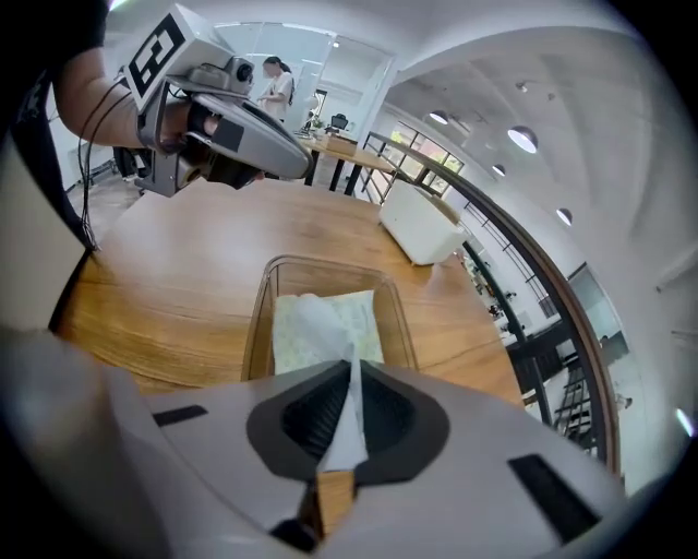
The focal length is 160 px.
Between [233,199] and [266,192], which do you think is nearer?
[233,199]

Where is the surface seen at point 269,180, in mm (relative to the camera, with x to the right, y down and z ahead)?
(-274, -334, 479)

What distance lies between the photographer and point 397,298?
1.160ft

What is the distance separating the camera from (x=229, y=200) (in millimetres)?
360

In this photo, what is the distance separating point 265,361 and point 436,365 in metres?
0.302

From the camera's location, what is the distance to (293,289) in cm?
27.9

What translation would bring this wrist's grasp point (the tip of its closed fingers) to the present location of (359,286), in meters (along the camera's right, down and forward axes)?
(0.025, -0.038, 0.230)

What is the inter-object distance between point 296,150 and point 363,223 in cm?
40.6

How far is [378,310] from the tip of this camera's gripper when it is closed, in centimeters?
22.0

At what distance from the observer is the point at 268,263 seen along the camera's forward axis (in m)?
0.291

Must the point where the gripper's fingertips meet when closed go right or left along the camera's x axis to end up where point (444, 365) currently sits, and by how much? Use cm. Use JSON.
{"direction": "right", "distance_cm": 19.7}

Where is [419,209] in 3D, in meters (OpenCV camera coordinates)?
(0.174, -0.178, 0.383)

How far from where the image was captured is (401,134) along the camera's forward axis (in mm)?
4866

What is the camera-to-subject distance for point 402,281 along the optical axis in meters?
0.396

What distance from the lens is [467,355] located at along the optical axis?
0.323 m

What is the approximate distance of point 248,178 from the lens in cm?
13.7

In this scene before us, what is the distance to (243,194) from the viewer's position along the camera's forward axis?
1.283 feet

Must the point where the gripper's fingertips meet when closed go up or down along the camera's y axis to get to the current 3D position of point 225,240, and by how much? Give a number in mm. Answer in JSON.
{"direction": "up", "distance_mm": 132}

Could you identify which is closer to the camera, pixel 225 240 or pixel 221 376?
pixel 221 376

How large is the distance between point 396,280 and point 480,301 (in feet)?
1.187

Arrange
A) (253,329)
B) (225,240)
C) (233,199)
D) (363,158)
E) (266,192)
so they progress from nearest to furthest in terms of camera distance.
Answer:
(253,329) → (225,240) → (233,199) → (266,192) → (363,158)

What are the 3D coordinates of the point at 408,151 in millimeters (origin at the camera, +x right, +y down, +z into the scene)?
(554, -1230, 1306)

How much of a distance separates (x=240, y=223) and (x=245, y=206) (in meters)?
0.072

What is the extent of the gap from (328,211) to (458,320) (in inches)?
18.76

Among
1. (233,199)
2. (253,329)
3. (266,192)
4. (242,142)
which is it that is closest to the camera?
(242,142)

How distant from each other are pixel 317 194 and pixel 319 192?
20 millimetres

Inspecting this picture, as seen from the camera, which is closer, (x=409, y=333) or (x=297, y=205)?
(x=409, y=333)
